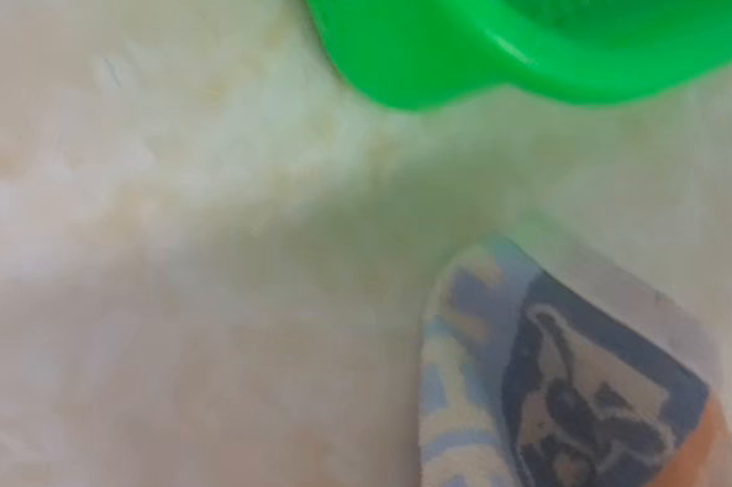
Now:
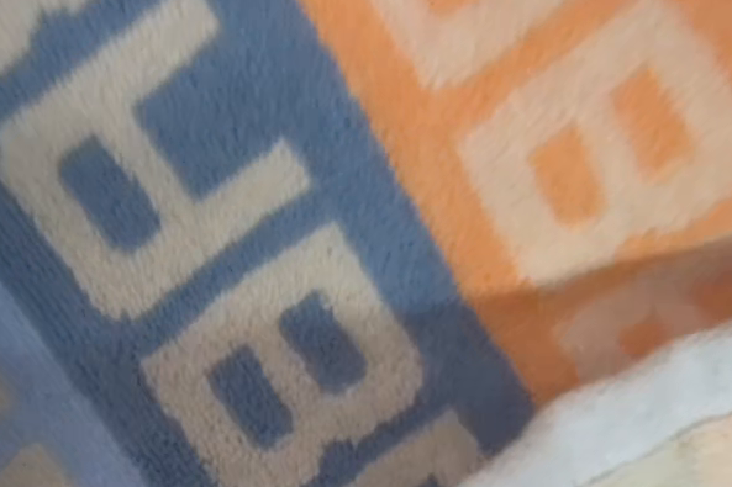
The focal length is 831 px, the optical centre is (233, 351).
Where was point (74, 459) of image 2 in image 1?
out of view
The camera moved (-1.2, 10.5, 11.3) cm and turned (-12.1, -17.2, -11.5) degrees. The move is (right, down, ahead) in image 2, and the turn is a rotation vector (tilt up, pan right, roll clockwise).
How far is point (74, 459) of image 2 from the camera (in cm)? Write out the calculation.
Match in image 1: out of view, so can't triangulate
Depth ≈ 13.6 cm
